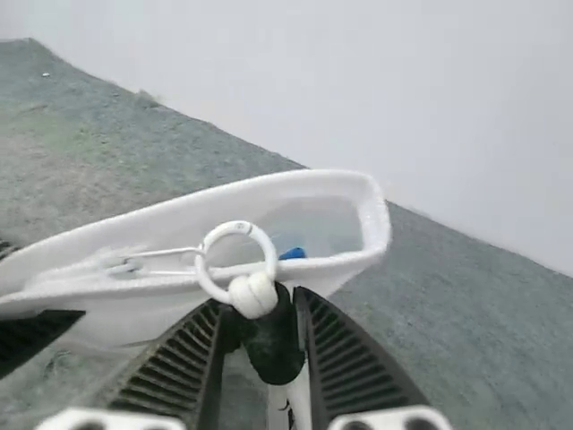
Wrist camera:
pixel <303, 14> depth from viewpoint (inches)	16.1
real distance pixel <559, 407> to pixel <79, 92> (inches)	24.4
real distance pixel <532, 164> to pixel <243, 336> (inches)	13.9
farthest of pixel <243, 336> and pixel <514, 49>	pixel <514, 49>
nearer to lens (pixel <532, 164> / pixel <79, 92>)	pixel <532, 164>
